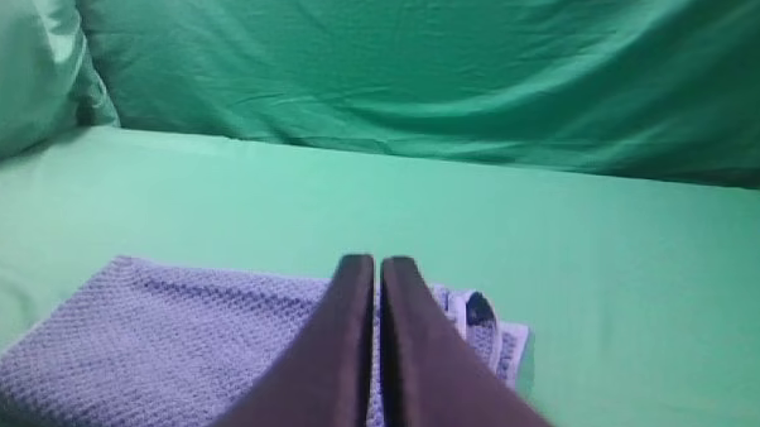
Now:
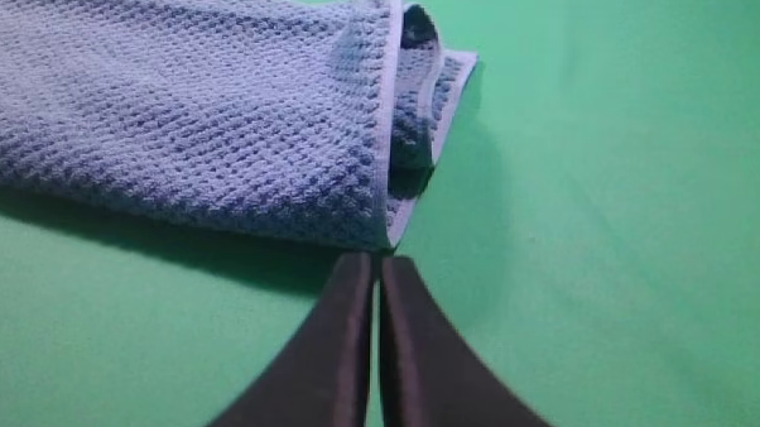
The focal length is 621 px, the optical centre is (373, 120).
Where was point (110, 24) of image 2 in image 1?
[243, 314]
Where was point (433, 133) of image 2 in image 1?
hidden
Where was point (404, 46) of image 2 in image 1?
[469, 324]
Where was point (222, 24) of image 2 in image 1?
hidden
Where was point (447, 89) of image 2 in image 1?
[506, 366]
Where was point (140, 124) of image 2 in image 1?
hidden
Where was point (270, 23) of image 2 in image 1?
hidden
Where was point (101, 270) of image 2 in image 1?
out of view
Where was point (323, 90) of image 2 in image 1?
hidden
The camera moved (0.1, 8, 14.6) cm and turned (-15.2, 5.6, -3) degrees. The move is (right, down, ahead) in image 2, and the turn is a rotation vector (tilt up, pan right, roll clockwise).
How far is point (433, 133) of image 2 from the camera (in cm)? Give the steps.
Same point in image 1: hidden, so can't triangulate
Depth by eye ≈ 35.4 cm
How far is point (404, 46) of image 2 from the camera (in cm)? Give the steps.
Same point in image 1: (469, 324)
Lens distortion: small
Corrected for the turn = (469, 324) rotated by (15.2, -5.6, 3) degrees = (398, 154)
Parallax in y = 154 - 46 = 108 px
Pixels from centre = 154 - 120 = 34 px
Depth = (focal length * move down - pixels from centre * move ahead) / parallax = (621 * 8 - 34 * 14.6) / 108 = (4968 - 496.4) / 108 = 4471.6 / 108 = 41.4 cm
